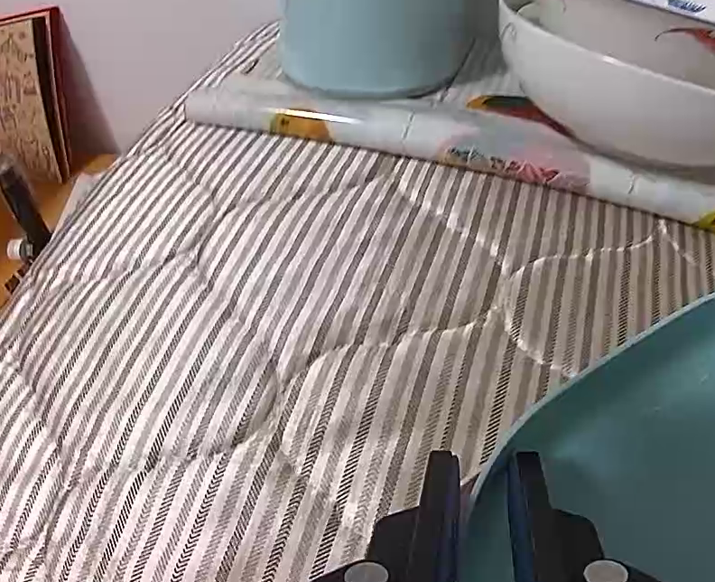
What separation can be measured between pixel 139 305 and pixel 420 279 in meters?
0.14

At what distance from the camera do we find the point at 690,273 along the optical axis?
248 mm

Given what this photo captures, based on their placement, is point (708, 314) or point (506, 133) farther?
point (506, 133)

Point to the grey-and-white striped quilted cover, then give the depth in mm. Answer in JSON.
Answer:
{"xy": [218, 333], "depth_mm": 244}

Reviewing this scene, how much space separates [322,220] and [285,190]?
34 mm

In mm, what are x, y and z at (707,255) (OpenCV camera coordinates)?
(185, -22, 254)

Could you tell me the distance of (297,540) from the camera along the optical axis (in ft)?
0.60

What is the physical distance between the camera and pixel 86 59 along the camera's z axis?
562 mm

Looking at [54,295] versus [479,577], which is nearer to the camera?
[479,577]

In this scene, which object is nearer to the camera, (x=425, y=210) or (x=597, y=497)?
(x=597, y=497)

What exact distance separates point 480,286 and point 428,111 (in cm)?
11.6

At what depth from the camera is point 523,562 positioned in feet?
0.27

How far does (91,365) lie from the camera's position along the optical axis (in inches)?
9.31

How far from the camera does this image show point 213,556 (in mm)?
180

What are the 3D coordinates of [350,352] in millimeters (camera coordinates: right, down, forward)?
(-3, 26, 232)

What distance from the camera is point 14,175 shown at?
47.8 centimetres

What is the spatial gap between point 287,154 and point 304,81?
2.60 inches

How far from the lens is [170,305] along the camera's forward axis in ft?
0.84
